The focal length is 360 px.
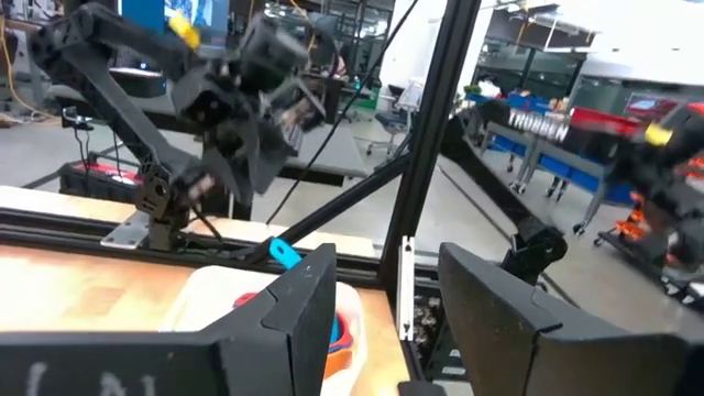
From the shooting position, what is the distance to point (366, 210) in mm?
2963

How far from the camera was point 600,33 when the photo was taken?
173.13 inches

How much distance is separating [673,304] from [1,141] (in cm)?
540.3

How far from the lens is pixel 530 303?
0.067m

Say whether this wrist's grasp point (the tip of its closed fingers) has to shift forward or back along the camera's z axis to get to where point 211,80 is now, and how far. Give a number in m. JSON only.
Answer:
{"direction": "forward", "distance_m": 0.248}

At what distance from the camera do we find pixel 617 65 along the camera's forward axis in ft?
14.213

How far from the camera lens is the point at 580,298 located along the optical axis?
2404 mm

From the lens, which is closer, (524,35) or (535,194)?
(535,194)

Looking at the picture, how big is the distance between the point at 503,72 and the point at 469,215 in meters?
2.589

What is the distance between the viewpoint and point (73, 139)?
3274 millimetres

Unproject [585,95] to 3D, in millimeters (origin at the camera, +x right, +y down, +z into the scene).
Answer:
(2892, -1332, 4419)

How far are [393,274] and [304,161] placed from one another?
477 millimetres

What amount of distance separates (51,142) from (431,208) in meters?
3.477

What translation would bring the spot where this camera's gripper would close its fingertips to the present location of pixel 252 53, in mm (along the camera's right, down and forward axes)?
(-123, -181, 279)

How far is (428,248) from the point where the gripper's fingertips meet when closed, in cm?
261.2

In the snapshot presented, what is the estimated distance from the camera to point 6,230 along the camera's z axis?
508 millimetres

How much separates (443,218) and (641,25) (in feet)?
11.465

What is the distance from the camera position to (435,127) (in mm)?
498

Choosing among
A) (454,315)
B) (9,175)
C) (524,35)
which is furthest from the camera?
(524,35)

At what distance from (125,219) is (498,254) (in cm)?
269.9

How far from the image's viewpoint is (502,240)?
3.063 m

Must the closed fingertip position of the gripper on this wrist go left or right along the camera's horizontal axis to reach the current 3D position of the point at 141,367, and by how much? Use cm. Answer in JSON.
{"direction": "left", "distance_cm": 3.2}

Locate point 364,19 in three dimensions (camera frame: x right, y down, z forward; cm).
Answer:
(12.2, -230.8, 449.1)

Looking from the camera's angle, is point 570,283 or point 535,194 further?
point 535,194

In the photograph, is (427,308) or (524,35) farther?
(524,35)

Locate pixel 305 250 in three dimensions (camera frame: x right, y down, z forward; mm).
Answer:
(-86, 85, 619)

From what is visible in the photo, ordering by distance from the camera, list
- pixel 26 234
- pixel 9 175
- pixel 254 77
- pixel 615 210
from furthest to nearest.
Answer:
1. pixel 615 210
2. pixel 9 175
3. pixel 26 234
4. pixel 254 77
